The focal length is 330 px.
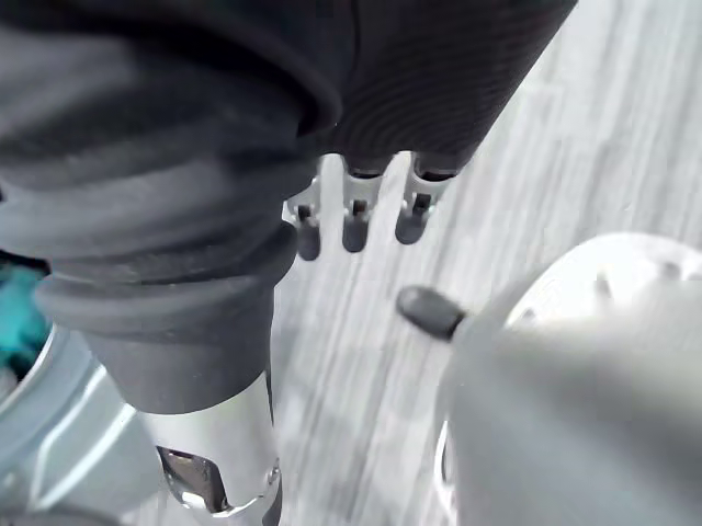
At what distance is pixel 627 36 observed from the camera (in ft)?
1.694

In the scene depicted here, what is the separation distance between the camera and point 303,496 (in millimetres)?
607

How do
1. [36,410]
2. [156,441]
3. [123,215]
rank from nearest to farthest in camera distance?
[123,215] < [156,441] < [36,410]

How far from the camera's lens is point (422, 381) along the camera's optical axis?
0.564m

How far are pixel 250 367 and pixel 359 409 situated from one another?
22.39 inches

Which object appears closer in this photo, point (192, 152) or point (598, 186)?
point (192, 152)

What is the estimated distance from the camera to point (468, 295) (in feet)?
1.823

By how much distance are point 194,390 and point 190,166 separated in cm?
4.2

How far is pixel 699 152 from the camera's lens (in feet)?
1.571

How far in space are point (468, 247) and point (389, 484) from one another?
42.8cm

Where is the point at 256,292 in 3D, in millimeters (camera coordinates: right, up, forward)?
(-16, -3, 61)

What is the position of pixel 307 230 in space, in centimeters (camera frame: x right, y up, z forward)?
(-1.7, 2.2, 16.2)

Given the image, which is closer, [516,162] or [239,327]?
[239,327]

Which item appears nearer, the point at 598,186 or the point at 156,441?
the point at 156,441

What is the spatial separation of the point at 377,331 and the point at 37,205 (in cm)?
56.8

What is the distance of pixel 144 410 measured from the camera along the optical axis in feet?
0.216

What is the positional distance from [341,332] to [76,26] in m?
0.593

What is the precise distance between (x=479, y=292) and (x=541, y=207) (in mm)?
166

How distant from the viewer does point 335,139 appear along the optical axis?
86mm

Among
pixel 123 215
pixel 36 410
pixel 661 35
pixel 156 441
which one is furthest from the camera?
pixel 661 35

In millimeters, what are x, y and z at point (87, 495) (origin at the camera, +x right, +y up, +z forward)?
(-311, -270, 396)

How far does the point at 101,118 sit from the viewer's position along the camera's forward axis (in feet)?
0.134

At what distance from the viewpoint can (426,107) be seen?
79 millimetres
